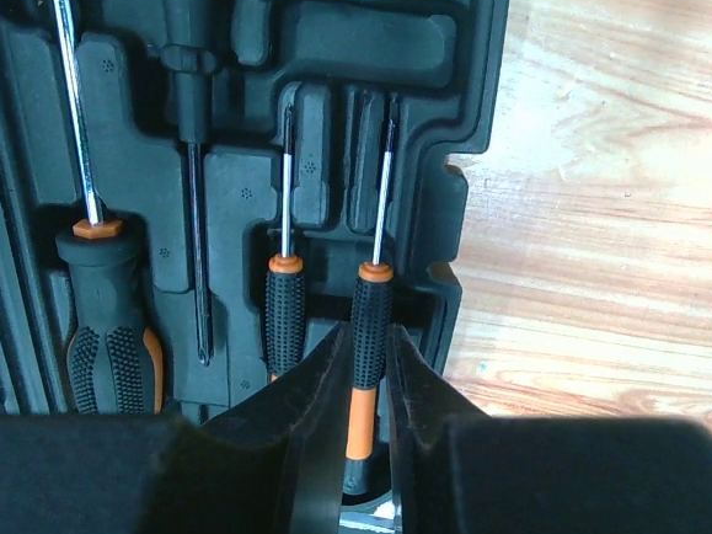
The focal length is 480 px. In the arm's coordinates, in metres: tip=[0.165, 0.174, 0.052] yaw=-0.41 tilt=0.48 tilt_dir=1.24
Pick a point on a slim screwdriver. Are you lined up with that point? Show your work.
Slim screwdriver: pixel (373, 295)
Where the gripper would land: (371, 322)
Offset right in the picture ≈ 0.000 m
Offset up in the picture ≈ 0.010 m
Picture right, in the arm's axes = (cos(yaw), sin(yaw)) = (cos(-0.41), sin(-0.41)) = (0.917, -0.399)
Picture up, in the arm's axes = (-sin(yaw), cos(yaw)) = (0.399, 0.917)
Move = offset right × picture right + offset up × picture up = 0.000 × (0.917, -0.399) + 0.010 × (0.399, 0.917) = (0.004, 0.009) m
Goal = tip + move = (0.165, 0.174) + (0.004, 0.009) = (0.169, 0.183) m
Distance to move = √(0.004² + 0.009²) = 0.010 m
Lined up (within 0.02 m)? 0.010 < 0.02, so yes
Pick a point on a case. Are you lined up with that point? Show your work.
Case: pixel (480, 129)
Where the gripper would land: (371, 322)
Offset right in the picture ≈ 0.030 m
Offset up in the picture ≈ 0.062 m
Picture right, in the arm's axes = (cos(yaw), sin(yaw)) = (cos(-0.41), sin(-0.41)) = (0.917, -0.399)
Picture up, in the arm's axes = (-sin(yaw), cos(yaw)) = (0.399, 0.917)
Move = offset right × picture right + offset up × picture up = 0.030 × (0.917, -0.399) + 0.062 × (0.399, 0.917) = (0.052, 0.045) m
Goal = tip + move = (0.165, 0.174) + (0.052, 0.045) = (0.217, 0.219) m
Distance to move = √(0.052² + 0.045²) = 0.069 m
Lined up (within 0.02 m)? 0.069 ≥ 0.02, so no
